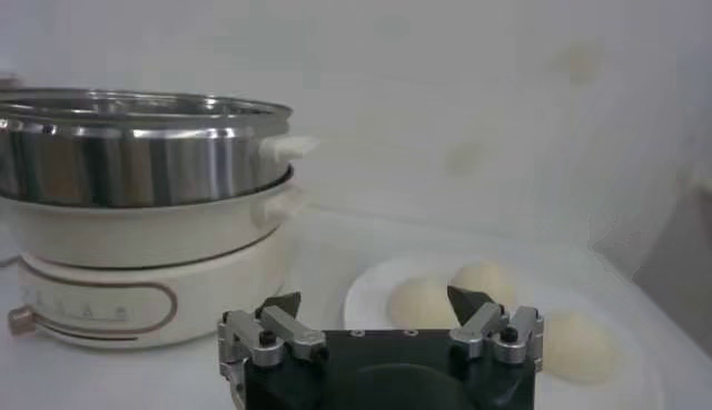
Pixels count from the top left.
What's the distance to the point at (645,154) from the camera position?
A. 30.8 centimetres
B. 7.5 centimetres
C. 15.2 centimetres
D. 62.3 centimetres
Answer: D. 62.3 centimetres
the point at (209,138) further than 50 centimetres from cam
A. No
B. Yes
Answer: A. No
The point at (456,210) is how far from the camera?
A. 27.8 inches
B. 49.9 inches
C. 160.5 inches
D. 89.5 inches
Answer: A. 27.8 inches
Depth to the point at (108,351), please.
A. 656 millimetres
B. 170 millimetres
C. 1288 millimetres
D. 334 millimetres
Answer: D. 334 millimetres
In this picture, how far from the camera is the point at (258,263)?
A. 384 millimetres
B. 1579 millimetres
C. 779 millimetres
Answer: A. 384 millimetres
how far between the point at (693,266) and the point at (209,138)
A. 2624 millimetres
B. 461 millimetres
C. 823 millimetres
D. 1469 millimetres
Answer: C. 823 millimetres
